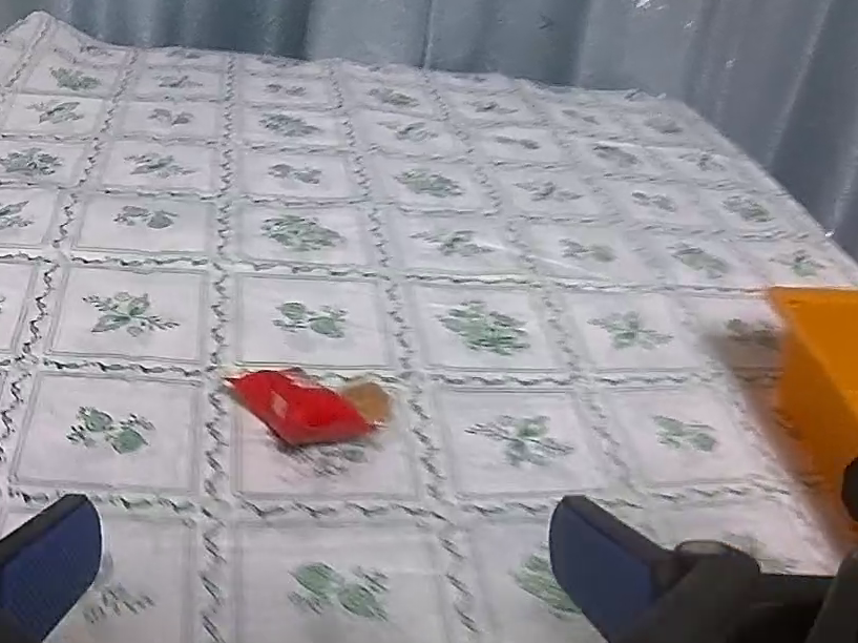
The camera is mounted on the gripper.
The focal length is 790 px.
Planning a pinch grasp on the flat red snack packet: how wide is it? 1.3 inches
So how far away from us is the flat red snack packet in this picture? 13.8 inches
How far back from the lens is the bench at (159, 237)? 18.8 inches
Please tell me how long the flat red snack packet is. 2.8 inches
